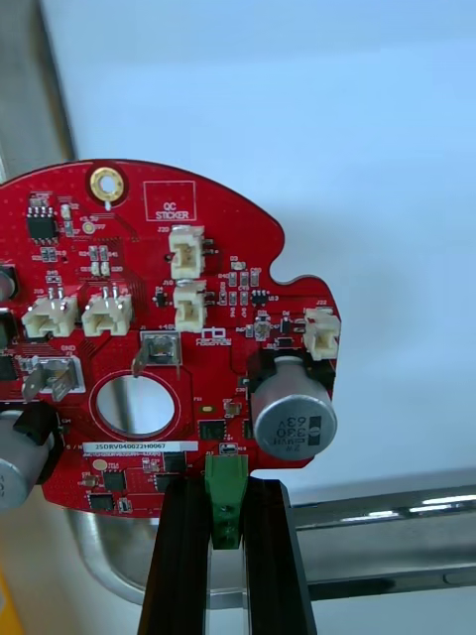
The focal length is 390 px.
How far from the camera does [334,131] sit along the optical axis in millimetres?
138

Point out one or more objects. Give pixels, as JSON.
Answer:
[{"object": "green connector", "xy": [224, 486]}]

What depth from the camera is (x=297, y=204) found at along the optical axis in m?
0.145

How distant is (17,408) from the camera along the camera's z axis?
9.6 centimetres

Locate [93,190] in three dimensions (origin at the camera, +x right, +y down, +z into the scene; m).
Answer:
(-0.027, -0.024, 0.078)

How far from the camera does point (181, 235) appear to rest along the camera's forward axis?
7.8cm

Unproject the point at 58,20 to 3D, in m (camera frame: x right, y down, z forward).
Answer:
(-0.055, -0.092, 0.124)

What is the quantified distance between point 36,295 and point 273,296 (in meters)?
0.053

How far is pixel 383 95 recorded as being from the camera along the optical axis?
13.5 centimetres

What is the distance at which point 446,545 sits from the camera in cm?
17.2

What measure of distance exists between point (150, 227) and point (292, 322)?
0.038 m

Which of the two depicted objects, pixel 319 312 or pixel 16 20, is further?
pixel 16 20

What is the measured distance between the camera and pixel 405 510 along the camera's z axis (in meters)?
0.179

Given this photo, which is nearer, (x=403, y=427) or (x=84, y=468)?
(x=84, y=468)

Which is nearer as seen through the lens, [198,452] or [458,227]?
[198,452]

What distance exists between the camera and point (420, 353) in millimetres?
164

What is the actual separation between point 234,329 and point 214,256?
0.018 meters
